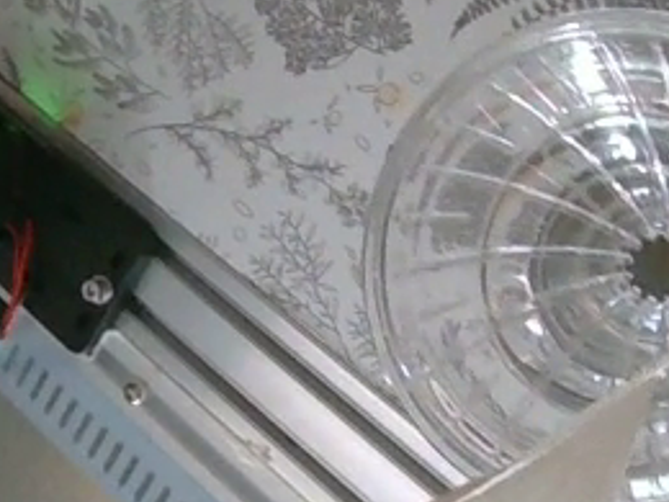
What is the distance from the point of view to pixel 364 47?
1.368 feet

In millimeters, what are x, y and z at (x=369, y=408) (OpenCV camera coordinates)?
(15, 65, 417)

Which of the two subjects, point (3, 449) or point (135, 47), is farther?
point (3, 449)

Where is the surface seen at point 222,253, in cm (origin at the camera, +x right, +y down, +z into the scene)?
(-4.9, 0.1, 44.9)

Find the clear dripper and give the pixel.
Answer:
(629, 271)

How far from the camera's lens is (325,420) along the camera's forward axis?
0.43m

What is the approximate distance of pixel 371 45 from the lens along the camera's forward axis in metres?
0.42

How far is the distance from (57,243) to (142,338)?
6.0cm

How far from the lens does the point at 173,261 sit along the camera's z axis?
463mm

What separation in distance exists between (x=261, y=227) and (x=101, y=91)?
0.11 metres

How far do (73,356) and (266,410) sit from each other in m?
0.11

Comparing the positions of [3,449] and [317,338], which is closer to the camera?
[317,338]

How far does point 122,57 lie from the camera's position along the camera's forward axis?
0.47m

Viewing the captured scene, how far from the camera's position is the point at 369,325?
417mm

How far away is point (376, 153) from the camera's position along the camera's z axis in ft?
1.36

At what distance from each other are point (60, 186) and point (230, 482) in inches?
6.25

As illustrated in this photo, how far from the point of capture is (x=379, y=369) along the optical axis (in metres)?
0.41
